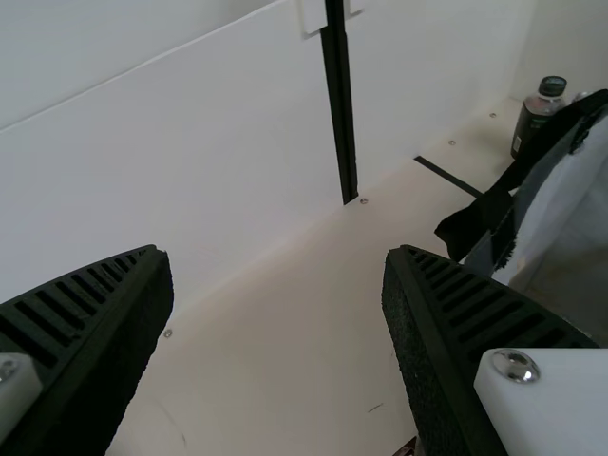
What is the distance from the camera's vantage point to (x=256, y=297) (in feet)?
2.130

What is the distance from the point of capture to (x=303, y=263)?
679 millimetres

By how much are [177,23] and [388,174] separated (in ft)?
1.649

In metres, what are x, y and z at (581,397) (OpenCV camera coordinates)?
(0.045, 0.028, 0.059)

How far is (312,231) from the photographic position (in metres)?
0.722

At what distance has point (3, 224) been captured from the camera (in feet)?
1.328

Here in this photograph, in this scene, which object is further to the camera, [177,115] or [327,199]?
[327,199]

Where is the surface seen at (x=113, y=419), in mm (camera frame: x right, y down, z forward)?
(-42, 44, 82)

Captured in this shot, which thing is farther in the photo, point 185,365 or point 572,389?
point 185,365

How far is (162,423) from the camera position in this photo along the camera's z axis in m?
0.540

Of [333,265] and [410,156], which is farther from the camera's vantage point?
[410,156]

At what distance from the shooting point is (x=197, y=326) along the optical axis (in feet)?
2.072

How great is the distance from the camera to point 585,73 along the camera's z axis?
28.51 inches

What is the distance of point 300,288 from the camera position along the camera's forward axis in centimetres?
64.6

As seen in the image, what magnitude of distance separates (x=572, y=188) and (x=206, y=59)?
1.315 ft

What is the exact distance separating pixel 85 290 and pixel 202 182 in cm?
44.6

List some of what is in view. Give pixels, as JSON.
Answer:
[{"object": "bag", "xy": [541, 208]}]

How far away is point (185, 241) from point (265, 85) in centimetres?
25.9
